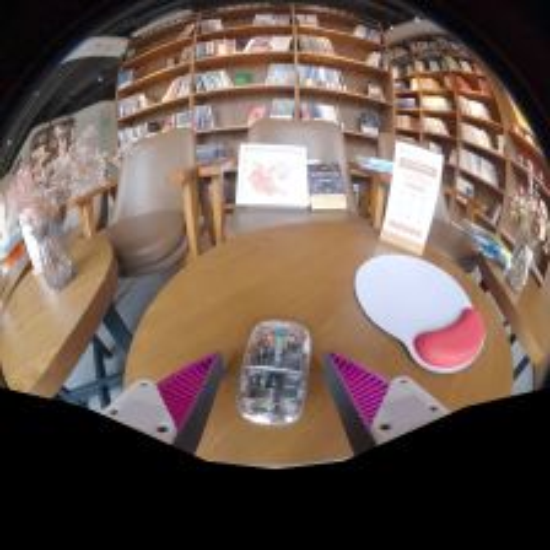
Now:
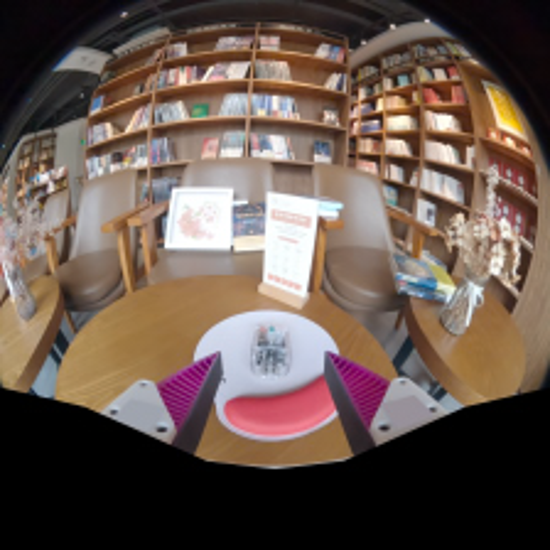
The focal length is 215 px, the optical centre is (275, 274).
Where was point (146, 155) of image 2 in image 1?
[188, 122]
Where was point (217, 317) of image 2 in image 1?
[355, 259]
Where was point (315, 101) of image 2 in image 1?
[358, 76]
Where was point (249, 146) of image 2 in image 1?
[299, 113]
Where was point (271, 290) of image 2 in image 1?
[391, 237]
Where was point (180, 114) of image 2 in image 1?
[223, 82]
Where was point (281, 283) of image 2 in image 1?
[401, 230]
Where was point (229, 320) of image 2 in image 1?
[370, 261]
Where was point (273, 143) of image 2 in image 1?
[323, 112]
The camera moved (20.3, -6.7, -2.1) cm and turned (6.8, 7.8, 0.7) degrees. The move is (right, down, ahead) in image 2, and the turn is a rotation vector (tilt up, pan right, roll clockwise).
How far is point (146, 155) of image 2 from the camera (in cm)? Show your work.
In image 1: (188, 122)
Lens distortion: too large to triangulate
Estimated depth ≈ 146.5 cm
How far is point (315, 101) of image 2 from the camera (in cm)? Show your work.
In image 1: (358, 76)
Lens distortion: too large to triangulate
Estimated depth ≈ 159.1 cm
